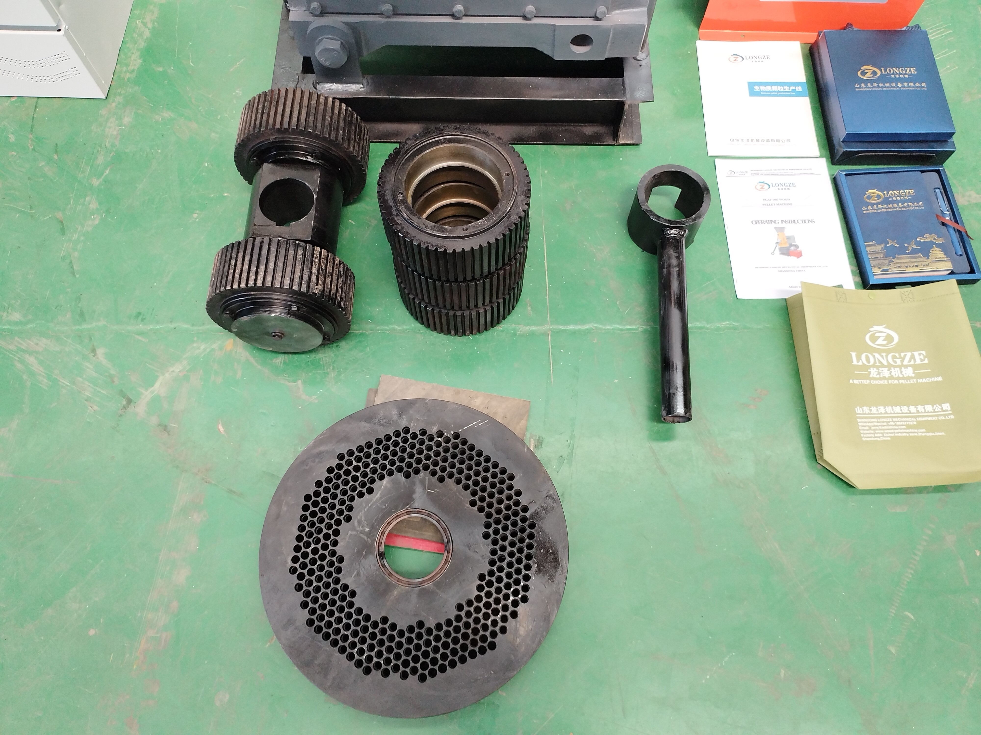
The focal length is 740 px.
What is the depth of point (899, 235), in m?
1.32
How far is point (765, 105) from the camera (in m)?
1.46
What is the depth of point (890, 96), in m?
1.38
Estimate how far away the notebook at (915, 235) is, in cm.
132.9
